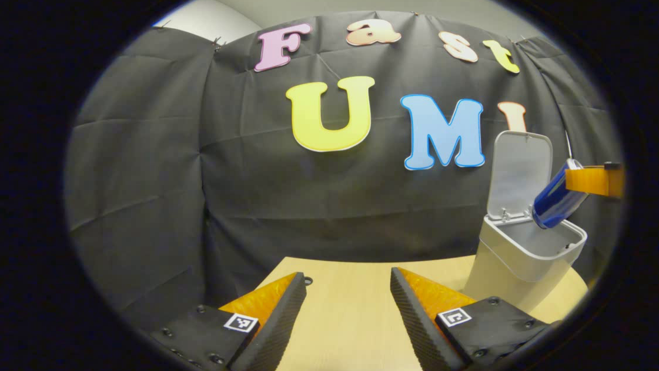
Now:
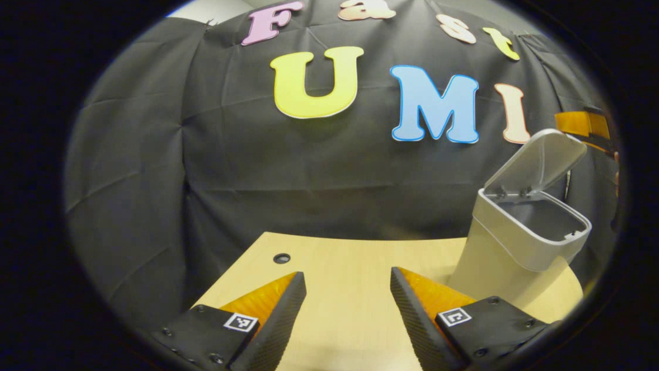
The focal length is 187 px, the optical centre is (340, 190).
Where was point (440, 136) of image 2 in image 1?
[448, 162]
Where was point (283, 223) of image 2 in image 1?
[303, 249]
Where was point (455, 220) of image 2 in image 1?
[465, 241]
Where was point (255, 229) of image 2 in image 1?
[276, 254]
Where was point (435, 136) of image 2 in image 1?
[445, 162]
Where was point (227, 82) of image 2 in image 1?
[244, 111]
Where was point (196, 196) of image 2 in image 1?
[216, 222]
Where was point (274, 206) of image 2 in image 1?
[294, 232]
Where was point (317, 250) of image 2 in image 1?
[338, 273]
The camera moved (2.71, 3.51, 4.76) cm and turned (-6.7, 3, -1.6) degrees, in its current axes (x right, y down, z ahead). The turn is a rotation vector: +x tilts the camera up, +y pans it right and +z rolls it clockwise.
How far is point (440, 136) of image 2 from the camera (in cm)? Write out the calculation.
Match in image 1: (448, 162)
Lens distortion: too large to triangulate
Estimated depth ~ 53.4 cm
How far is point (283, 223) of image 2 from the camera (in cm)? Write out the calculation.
Match in image 1: (303, 249)
Lens distortion: too large to triangulate
Estimated depth ~ 70.6 cm
